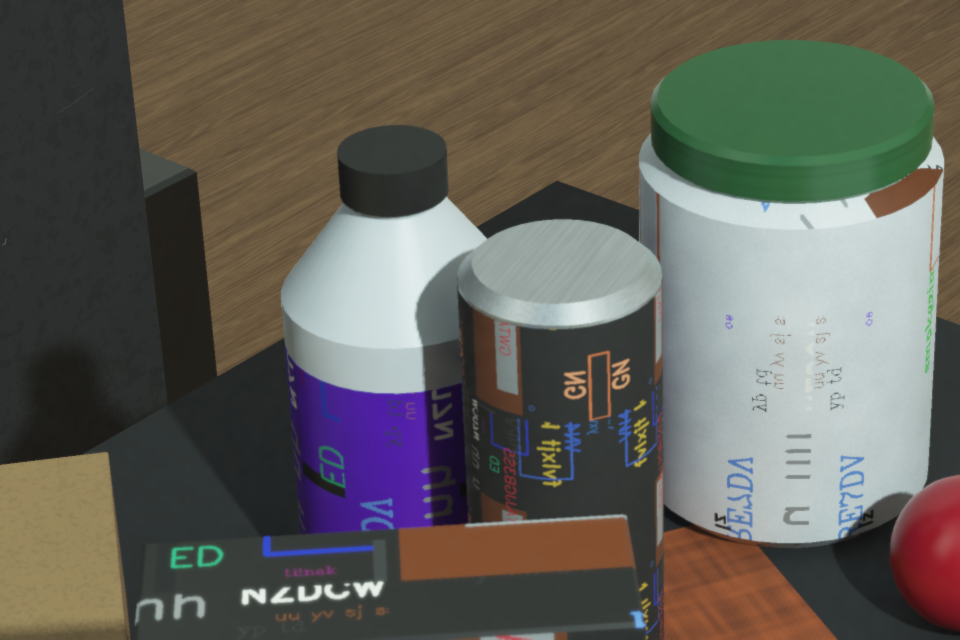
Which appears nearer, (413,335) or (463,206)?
(413,335)

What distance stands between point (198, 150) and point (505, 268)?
8.051 feet

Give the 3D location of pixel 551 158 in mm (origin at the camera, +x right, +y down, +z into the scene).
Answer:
(80, -181, 3082)

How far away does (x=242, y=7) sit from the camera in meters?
3.479

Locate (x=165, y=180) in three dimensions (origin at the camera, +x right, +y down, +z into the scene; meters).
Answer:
(-0.244, -0.108, 2.133)

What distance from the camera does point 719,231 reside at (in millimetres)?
774

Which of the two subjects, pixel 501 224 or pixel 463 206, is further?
pixel 463 206

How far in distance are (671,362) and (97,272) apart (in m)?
0.484

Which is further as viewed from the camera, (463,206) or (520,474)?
(463,206)

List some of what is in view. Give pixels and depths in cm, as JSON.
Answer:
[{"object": "jar", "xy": [794, 287], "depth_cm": 77.6}]

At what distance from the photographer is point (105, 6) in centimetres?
118.9

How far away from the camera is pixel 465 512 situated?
30.53 inches

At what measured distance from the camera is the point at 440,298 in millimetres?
747

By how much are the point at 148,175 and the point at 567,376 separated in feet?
4.842

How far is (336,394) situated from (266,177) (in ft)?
7.635

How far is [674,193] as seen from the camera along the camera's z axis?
30.86 inches

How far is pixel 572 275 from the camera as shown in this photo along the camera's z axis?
0.703 meters

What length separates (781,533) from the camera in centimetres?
81.8
